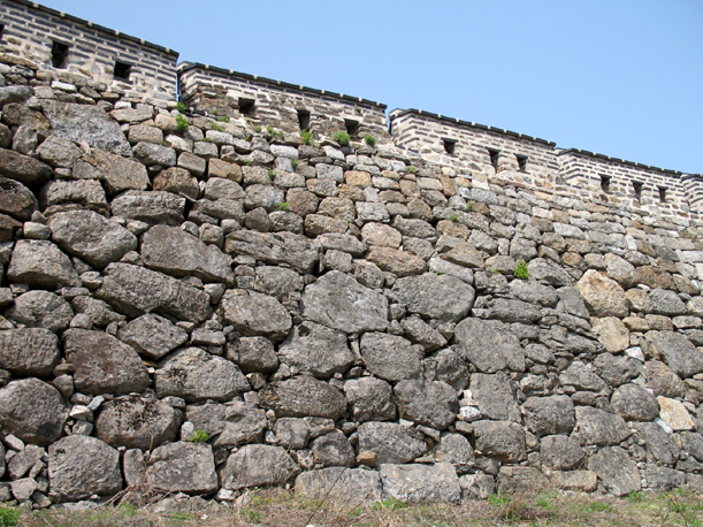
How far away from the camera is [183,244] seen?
591cm

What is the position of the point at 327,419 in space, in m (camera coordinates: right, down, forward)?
(-0.24, 1.53, 5.75)

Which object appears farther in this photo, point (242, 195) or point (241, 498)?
point (242, 195)

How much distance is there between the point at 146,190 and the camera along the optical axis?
6.10 m

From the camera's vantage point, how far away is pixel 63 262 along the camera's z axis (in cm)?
519

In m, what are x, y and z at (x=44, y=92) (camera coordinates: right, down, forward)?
(-3.22, -1.79, 6.05)

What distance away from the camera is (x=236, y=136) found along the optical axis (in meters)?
7.07

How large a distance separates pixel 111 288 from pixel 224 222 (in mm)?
1463

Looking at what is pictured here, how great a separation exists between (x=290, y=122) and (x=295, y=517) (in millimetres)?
5075

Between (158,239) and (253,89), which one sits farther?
(253,89)

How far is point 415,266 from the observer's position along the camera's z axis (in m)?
7.30

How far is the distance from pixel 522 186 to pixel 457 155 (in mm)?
1150

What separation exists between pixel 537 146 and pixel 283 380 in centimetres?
630

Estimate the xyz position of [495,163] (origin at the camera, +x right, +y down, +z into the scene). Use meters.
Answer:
(2.28, -1.58, 9.37)

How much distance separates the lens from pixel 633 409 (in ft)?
25.1

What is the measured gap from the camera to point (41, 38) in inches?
261

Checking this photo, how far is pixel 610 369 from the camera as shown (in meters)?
7.87

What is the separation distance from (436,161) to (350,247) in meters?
2.47

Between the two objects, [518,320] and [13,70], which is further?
[518,320]

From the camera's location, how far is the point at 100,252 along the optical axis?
5.41 m

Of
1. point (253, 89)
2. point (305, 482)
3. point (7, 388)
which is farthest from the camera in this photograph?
point (253, 89)

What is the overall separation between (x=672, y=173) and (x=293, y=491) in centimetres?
933

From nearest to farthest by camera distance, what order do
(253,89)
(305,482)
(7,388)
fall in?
1. (7,388)
2. (305,482)
3. (253,89)
